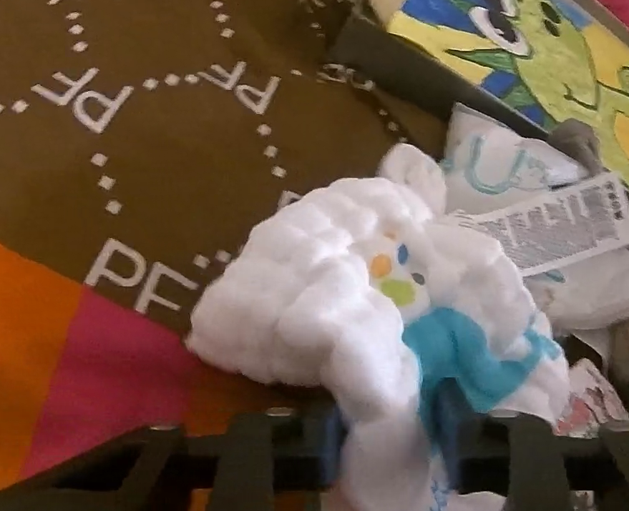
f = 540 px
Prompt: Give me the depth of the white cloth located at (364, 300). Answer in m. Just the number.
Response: 0.125

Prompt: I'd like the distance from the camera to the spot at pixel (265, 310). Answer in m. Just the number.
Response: 0.125

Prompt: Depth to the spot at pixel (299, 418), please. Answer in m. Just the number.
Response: 0.098

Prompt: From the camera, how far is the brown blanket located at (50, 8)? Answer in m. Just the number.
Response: 0.185

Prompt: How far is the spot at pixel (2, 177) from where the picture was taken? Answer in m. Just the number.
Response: 0.145

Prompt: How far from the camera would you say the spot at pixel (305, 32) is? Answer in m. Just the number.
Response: 0.261

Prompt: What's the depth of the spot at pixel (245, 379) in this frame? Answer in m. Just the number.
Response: 0.150

